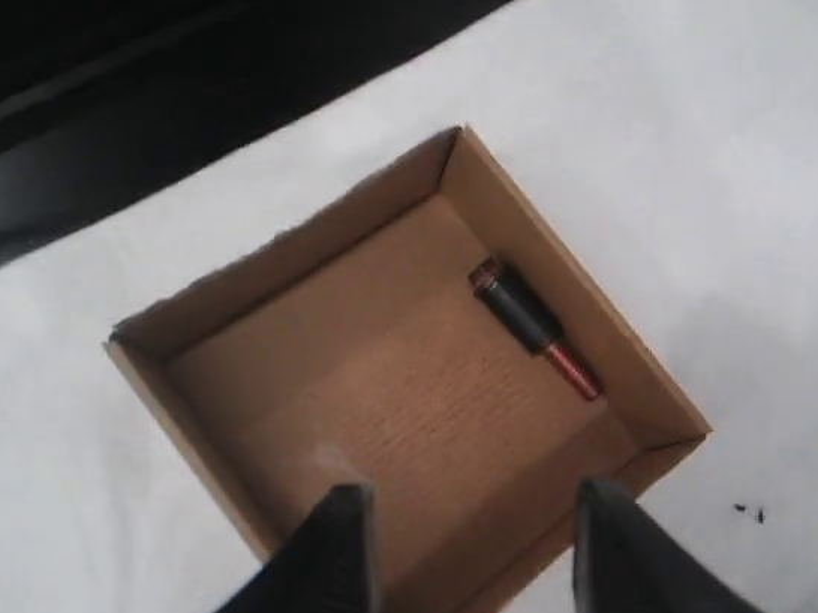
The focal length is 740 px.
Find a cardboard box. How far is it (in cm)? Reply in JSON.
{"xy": [340, 355], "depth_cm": 29.7}
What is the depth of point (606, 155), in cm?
33.9
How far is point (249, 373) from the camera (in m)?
0.289
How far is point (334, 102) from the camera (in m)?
0.320
